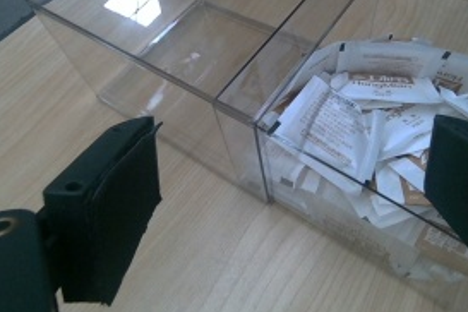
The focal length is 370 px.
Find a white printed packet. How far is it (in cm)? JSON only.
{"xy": [323, 127], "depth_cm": 22.3}
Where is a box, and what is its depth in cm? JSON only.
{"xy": [199, 9], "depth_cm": 39.0}
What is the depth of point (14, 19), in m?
1.35
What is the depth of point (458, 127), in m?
0.09
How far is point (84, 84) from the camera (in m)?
0.35
